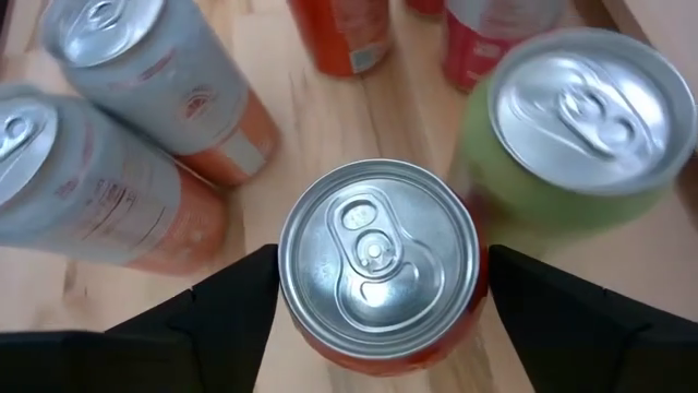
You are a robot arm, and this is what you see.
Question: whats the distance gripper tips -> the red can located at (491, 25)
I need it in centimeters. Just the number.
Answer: 14.7

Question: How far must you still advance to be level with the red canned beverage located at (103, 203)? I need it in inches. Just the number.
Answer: 2.0

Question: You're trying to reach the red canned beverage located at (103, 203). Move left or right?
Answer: left

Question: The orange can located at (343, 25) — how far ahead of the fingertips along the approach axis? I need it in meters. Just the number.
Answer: 0.150

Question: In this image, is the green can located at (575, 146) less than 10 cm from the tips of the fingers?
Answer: yes

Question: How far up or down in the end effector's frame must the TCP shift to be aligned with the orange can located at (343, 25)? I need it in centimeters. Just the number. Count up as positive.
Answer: 8.4

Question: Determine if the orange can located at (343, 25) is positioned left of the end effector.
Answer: yes

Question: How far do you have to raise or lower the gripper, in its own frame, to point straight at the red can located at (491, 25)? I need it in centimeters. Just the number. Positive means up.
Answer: 7.9

